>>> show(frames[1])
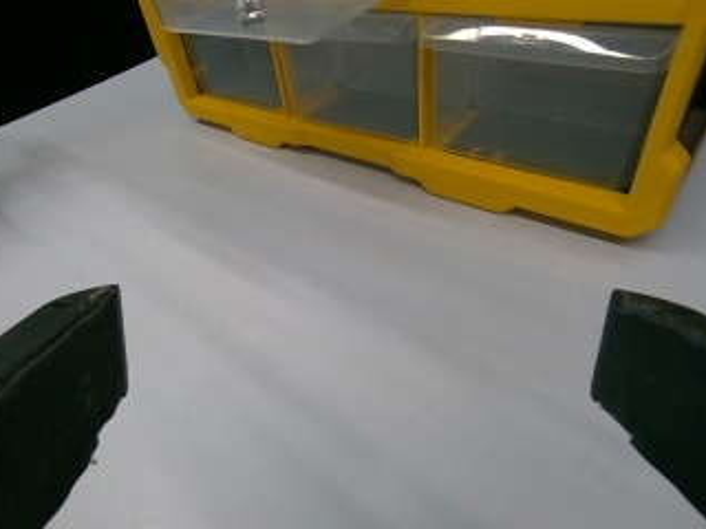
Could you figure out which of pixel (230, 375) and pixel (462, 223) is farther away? pixel (462, 223)
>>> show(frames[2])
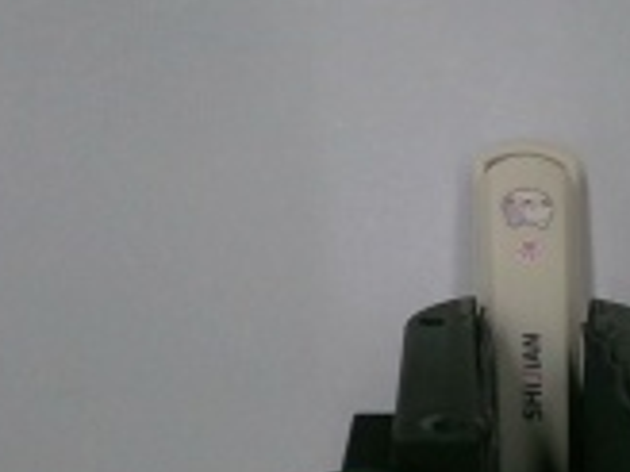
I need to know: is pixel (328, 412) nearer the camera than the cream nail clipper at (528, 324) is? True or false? false
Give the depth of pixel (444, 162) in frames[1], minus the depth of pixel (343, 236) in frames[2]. 171 mm
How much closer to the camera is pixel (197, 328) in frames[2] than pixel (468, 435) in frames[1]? 65 mm
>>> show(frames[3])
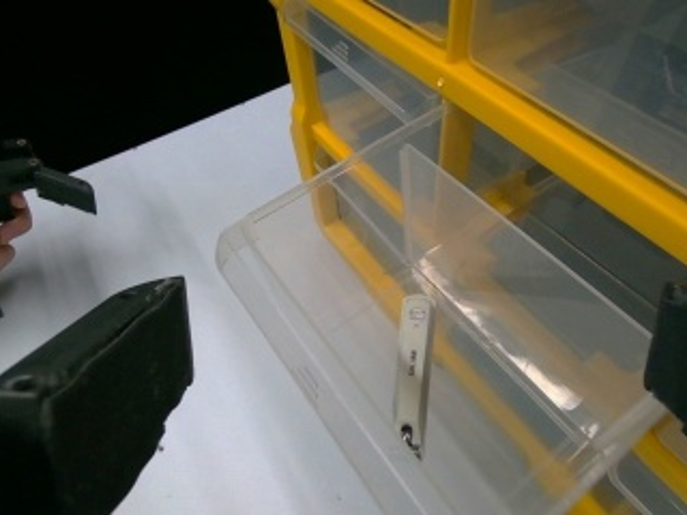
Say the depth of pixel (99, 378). 64 mm
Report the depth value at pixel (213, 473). 301 mm
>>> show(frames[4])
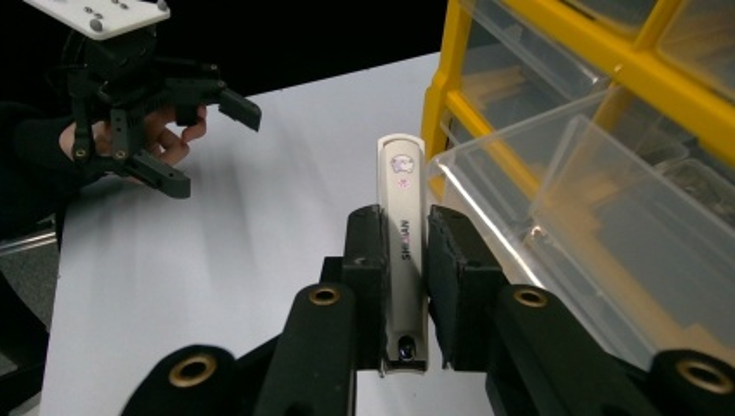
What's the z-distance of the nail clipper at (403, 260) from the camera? 92 mm
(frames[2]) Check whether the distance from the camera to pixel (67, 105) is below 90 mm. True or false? false
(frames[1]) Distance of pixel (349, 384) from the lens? 218 mm
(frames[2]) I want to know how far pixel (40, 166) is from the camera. 146 mm
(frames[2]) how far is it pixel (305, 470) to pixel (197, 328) 28 mm
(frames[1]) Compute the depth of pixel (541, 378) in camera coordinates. 210 mm
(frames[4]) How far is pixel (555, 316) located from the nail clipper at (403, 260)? 38 mm
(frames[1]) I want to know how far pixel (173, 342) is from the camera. 248 mm
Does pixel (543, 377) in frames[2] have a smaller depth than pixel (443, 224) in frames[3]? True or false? true
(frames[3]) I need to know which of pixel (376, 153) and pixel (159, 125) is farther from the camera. pixel (159, 125)
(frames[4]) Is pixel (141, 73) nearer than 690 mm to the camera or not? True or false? true
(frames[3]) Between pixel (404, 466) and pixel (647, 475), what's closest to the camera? pixel (404, 466)
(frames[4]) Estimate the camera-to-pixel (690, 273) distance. 149 mm
